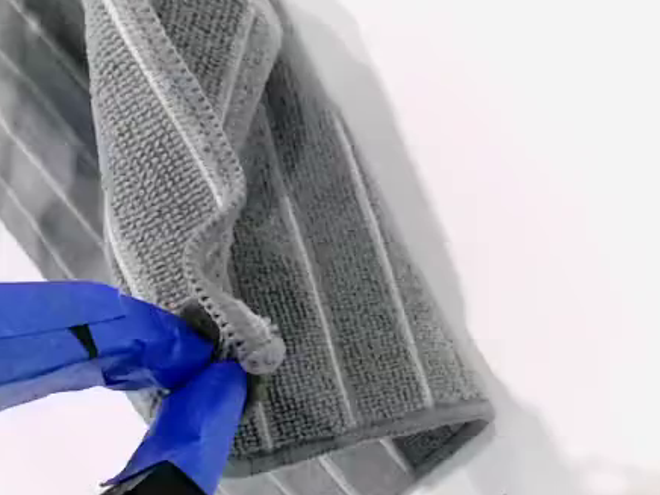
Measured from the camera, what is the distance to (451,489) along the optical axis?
237 millimetres

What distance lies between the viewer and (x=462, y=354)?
22.9 cm

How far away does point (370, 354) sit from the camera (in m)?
0.208

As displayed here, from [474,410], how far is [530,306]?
3.8 centimetres

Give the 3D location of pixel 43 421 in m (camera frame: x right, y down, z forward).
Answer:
(-0.156, 0.095, 0.360)

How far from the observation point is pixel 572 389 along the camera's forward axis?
0.215 meters

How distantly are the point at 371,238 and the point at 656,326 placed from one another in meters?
0.086

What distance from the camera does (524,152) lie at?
0.218 metres

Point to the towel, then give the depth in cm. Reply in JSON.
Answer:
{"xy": [298, 230], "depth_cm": 21.8}

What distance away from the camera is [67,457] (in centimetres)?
35.1

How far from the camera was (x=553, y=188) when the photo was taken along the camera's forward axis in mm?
214

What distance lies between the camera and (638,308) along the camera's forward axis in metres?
0.204

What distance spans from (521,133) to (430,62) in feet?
0.128

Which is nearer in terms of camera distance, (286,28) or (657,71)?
(657,71)

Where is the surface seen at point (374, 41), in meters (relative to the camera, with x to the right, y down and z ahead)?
(0.015, -0.070, 0.241)

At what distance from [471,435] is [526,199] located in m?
0.080
